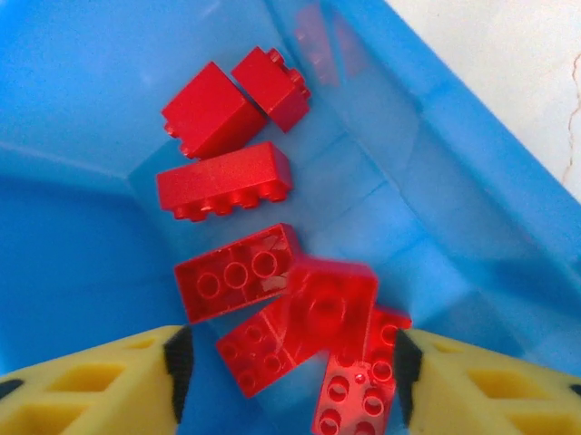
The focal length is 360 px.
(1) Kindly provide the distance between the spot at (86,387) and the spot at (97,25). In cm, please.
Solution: 12.4 centimetres
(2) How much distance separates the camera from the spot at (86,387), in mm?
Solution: 72 millimetres
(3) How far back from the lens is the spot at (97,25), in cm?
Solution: 13.0 centimetres
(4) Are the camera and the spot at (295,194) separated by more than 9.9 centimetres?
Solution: yes
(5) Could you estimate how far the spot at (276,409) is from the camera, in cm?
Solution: 18.9 centimetres
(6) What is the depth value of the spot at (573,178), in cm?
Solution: 16.5 centimetres
